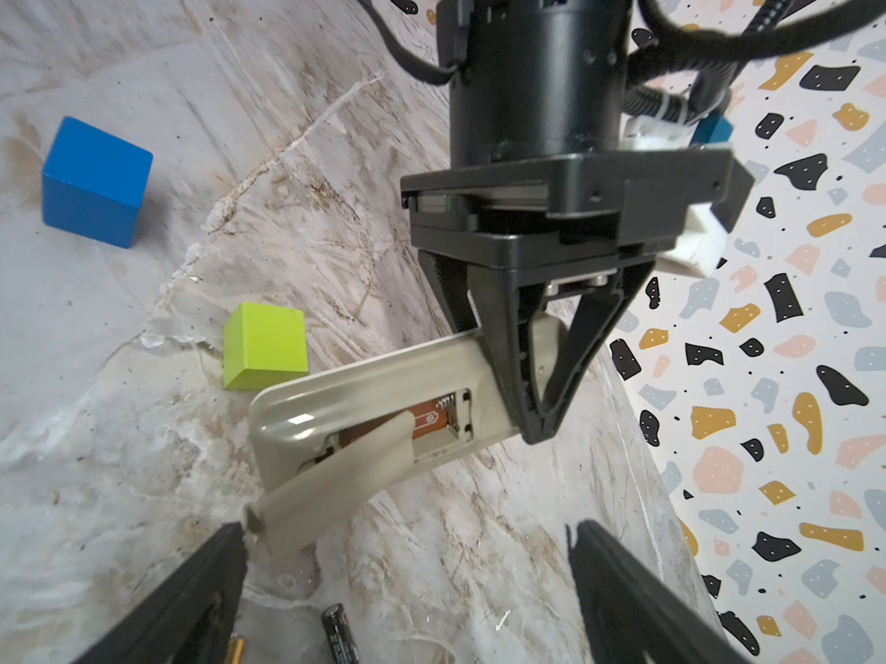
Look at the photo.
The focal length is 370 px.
If the image were flipped left-to-right, on which side of the blue cube at (96, 169) would the green cube at (266, 349) be, left or right?
Answer: Left
Of the blue cube at (96, 169) and the dark battery at (336, 623), how many sit further left in the photo than the dark battery at (336, 623): one or none?
Answer: One
If you cropped rows off the top of the photo one at a time, which of the green cube at (266, 349) or the blue cube at (96, 169) would disappear first?
Answer: The blue cube
Suppose the picture were reflected as in a mirror. Where would the gripper sit relative to the green cube at (266, 349), left or right?
Answer: Left
